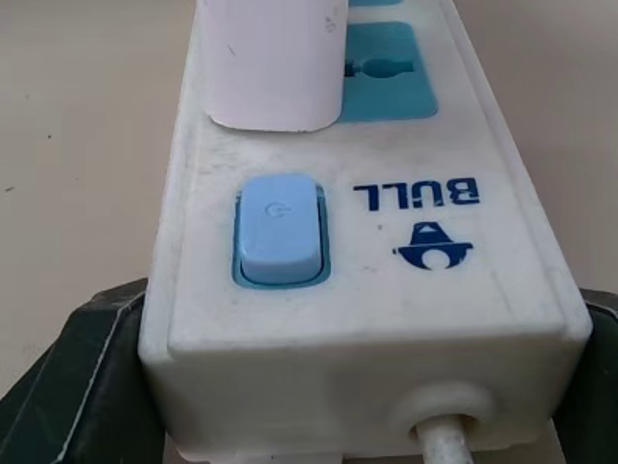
In this image, is point column 250, row 425 over 0.2 m away from the camera?
Answer:
nope
Is point column 244, row 121 nearer the camera than point column 71, row 116, or is it the reverse?
Answer:
point column 244, row 121
Compute the depth of point column 604, row 361 in camera coordinates. A rough figure will do.
Answer:
approx. 0.07 m
From the camera's viewpoint, is point column 411, row 61 closer in than point column 472, row 333?
Answer:
nope
Camera distance of point column 355, row 167? A rough figure will do.
Answer:
approx. 0.09 m
How far apart are point column 250, row 425 and point column 71, row 116 in real space, point to point? A rough figure will do.
Answer:
approx. 0.11 m
